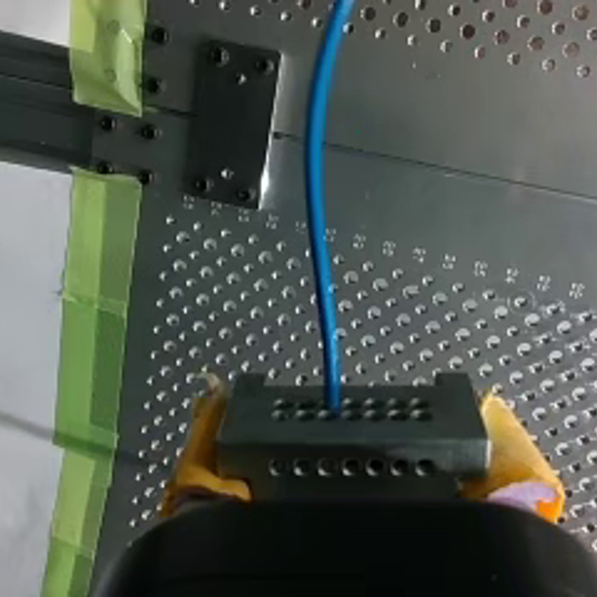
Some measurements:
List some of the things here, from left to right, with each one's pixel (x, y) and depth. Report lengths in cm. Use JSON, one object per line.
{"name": "green tape", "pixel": [105, 41], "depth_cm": 48.5}
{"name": "green tape", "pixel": [105, 210], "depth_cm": 51.9}
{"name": "black metal plate", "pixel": [235, 85], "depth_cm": 47.3}

